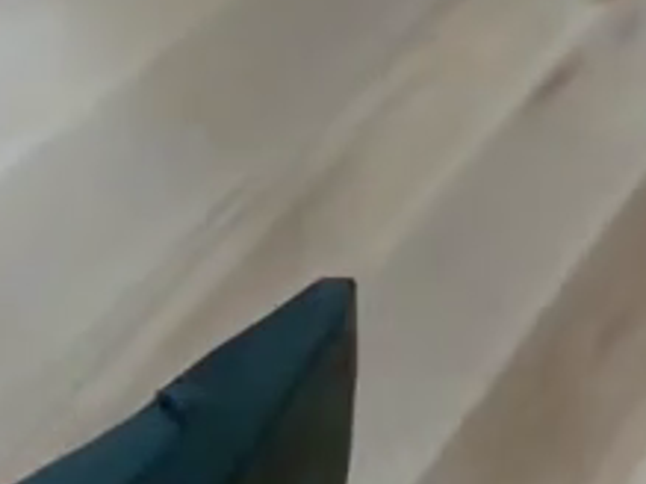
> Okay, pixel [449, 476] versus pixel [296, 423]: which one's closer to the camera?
From the camera's viewpoint, the closer of pixel [449, 476] and pixel [296, 423] is pixel [296, 423].
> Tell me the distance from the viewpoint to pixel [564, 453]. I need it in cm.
Looking through the camera, pixel [564, 453] is about 24.7 centimeters away.
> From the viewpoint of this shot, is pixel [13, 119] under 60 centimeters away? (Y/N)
Y
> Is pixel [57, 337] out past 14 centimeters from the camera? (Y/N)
Y
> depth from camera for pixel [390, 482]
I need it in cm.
From the lens, pixel [390, 482] is about 24.1 centimeters away.
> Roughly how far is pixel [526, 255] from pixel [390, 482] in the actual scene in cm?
The segment joining pixel [526, 255] and pixel [390, 482] has a length of 7.5 centimeters.
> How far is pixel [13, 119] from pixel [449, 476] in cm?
Measured point to point, pixel [13, 119] and pixel [449, 476] are 15.3 centimeters apart.
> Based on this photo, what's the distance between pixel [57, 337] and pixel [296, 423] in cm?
Measured point to point, pixel [57, 337] and pixel [296, 423] are 18.5 centimeters apart.
